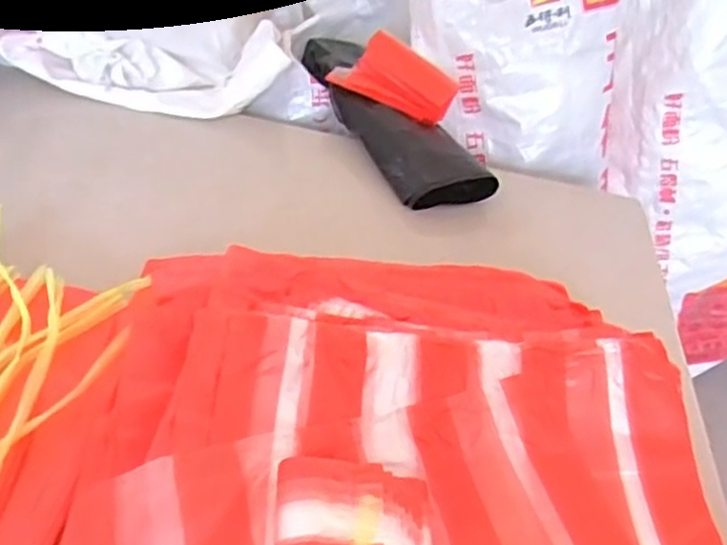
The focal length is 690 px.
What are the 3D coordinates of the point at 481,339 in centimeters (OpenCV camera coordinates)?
(8.2, 4.7, 48.2)

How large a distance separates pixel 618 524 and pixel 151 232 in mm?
448

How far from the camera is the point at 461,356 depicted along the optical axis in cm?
47.1

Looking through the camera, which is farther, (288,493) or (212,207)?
(212,207)

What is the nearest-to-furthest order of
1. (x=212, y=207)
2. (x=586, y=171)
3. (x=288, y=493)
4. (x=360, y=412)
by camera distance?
(x=288, y=493)
(x=360, y=412)
(x=212, y=207)
(x=586, y=171)

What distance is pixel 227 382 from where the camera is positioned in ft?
1.409

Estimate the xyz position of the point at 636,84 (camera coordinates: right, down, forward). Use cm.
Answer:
(36.3, -25.0, 91.7)

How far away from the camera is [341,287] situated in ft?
1.781

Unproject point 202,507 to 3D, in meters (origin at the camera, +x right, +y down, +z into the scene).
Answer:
(-0.089, 0.130, 0.382)

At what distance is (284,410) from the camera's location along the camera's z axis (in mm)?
430

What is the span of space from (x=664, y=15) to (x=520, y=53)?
21.6 centimetres

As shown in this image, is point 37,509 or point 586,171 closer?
point 37,509

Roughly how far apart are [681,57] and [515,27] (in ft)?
0.762

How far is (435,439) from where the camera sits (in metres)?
0.445

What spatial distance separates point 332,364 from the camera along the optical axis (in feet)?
1.469

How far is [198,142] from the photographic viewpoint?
76.0cm

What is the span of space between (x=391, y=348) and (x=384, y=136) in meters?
0.341

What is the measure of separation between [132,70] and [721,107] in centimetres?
71.4

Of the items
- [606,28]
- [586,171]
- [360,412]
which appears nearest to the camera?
[360,412]

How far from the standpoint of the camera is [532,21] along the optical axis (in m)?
0.793

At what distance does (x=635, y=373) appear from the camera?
0.469 meters

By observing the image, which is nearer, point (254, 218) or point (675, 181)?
point (254, 218)

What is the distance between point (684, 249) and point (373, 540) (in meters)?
0.785
